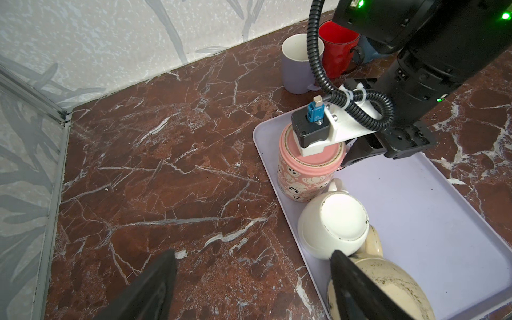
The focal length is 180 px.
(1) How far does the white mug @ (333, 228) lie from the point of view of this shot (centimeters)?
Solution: around 20.0 centimeters
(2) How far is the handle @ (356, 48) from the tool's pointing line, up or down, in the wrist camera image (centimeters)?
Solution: 11.3 centimeters up
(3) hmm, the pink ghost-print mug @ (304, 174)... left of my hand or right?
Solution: right
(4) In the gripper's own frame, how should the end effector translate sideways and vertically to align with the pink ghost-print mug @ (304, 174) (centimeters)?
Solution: 6.6 centimeters right, 3.1 centimeters down
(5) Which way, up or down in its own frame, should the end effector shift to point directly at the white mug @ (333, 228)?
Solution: down
